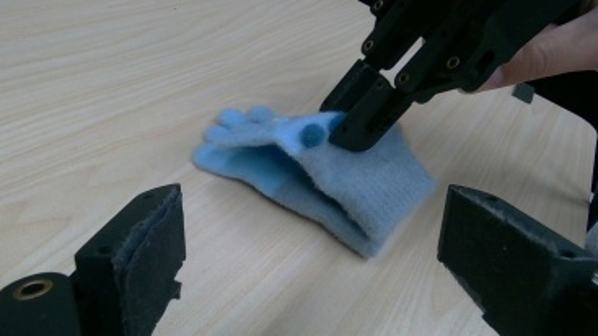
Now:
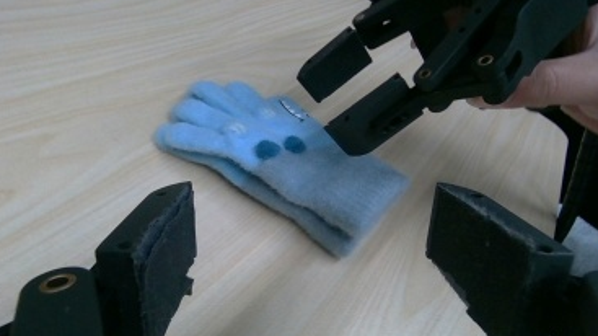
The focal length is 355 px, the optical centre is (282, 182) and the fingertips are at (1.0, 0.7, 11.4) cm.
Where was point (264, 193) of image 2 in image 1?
[293, 200]
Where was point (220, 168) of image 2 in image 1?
[252, 181]
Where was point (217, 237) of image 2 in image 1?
[250, 249]
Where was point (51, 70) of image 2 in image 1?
[94, 108]
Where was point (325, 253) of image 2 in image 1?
[353, 255]
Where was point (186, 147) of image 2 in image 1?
[219, 164]
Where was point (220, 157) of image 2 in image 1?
[251, 170]
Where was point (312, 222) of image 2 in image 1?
[339, 225]
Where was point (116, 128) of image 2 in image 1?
[154, 155]
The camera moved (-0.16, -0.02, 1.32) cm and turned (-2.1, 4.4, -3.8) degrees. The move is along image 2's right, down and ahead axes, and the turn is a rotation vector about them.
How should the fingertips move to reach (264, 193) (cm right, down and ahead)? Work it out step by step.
Match in image 1: (293, 200)
Lens distortion: small
Without the rotation = (293, 200) rotated by (2.1, -4.4, 3.8) degrees = (265, 187)
Disparity in y = 187 − 193 = -6 px, too small to triangulate
Depth ≈ 18.5 cm
Right of the camera = (x − centre x) × depth ÷ focal length = (264 − 282) × 18.5 ÷ 355 = -0.9 cm
Down from the camera = (y − centre y) × depth ÷ focal length = (193 − 182) × 18.5 ÷ 355 = 0.6 cm
Offset = (right, down, depth) − fingertips = (-0.9, 0.6, 18.5) − (1.0, 0.7, 11.4) = (-1.9, -0.1, 7.1) cm
Between the fingers? no
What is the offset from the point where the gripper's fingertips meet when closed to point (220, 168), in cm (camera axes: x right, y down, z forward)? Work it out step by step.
Match in image 1: (252, 181)
Lens distortion: small
Without the rotation = (252, 181) rotated by (2.1, -4.4, 3.8) degrees = (225, 165)
Disparity in x = 225 − 220 = 5 px, too small to triangulate
Depth ≈ 18.8 cm
Right of the camera = (x − centre x) × depth ÷ focal length = (220 − 282) × 18.8 ÷ 355 = -3.3 cm
Down from the camera = (y − centre y) × depth ÷ focal length = (168 − 182) × 18.8 ÷ 355 = -0.7 cm
Offset = (right, down, depth) − fingertips = (-3.3, -0.7, 18.8) − (1.0, 0.7, 11.4) = (-4.3, -1.4, 7.4) cm
Between the fingers? no
